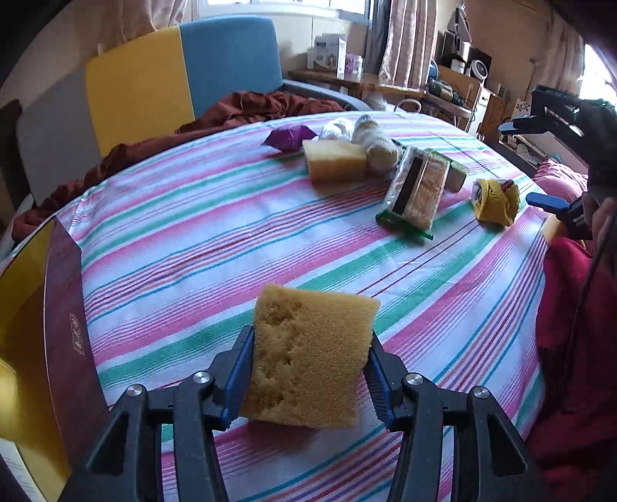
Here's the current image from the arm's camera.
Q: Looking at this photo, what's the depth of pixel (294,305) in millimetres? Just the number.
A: 103
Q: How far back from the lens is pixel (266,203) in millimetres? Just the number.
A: 217
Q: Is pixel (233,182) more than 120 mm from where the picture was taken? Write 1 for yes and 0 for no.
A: 1
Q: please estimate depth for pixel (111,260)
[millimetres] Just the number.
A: 166
